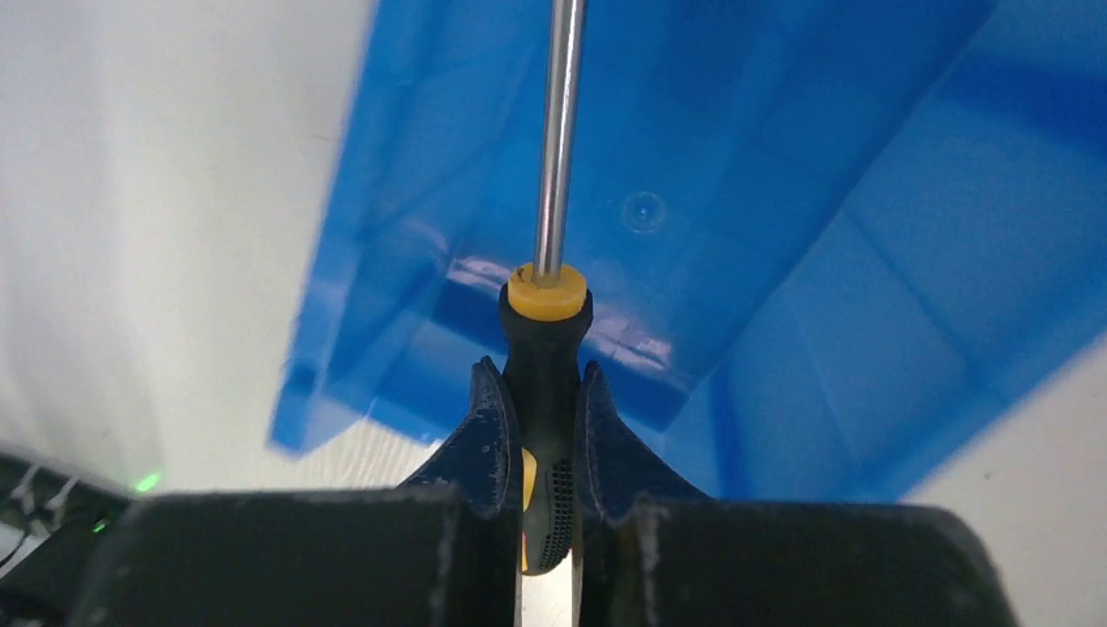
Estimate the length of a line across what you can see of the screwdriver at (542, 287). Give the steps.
Real size ≈ 1.8 cm
Edge pixels: (503, 287), (586, 287)
Size in pixels = 586 - 503 = 83 px
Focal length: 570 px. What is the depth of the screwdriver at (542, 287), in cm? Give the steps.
Distance from the camera = focal length × real size / size in pixels = 570 × 1.8 / 83 = 12.4 cm
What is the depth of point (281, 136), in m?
0.230
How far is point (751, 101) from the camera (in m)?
0.193
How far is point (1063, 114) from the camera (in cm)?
12.9
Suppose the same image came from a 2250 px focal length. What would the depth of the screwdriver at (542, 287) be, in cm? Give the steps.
Distance from the camera = focal length × real size / size in pixels = 2250 × 1.8 / 83 = 48.8 cm
